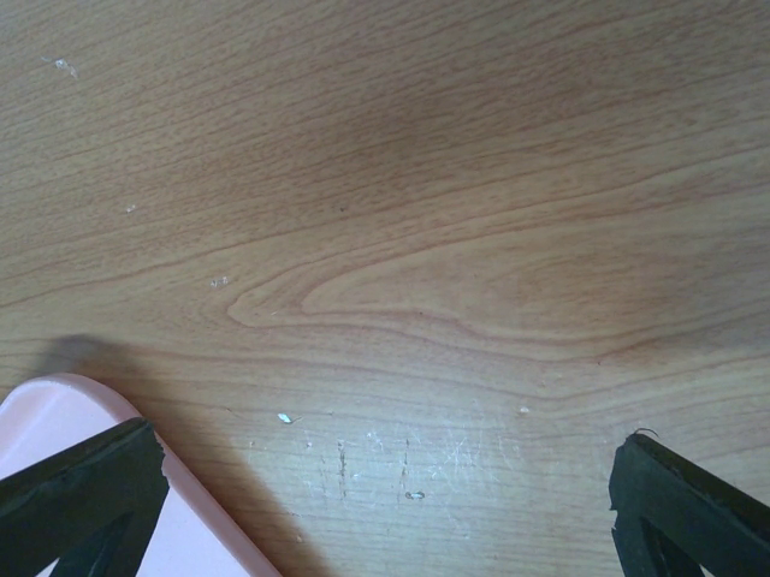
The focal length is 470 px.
Input: Tell me how much farther the gripper must advance to line up with the pink tray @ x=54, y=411. Tell me briefly.
Output: 65mm more.
Input: Should the end effector go left or right so it's aligned with the pink tray? Tell me briefly.
Output: Hmm, left.
